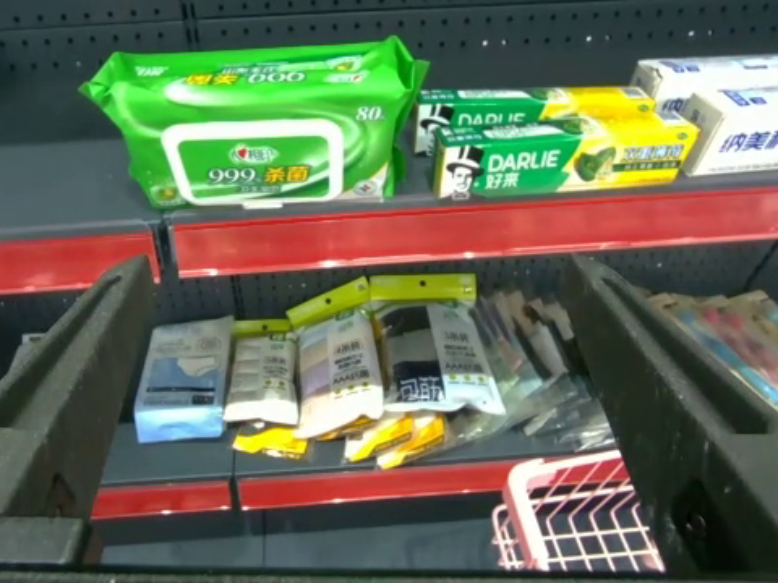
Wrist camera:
How long do you think the green wipes pack is? Tell me briefly.
The physical length of the green wipes pack comes to roughly 180 mm.

Teleop here, how wide is the green wipes pack so I can set the jaws? Tell me briefly.
The span of the green wipes pack from edge to edge is 104 mm.

Distance of the green wipes pack from the lens? Tell me briefly.
From the viewpoint of this photo, the green wipes pack is 331 mm away.

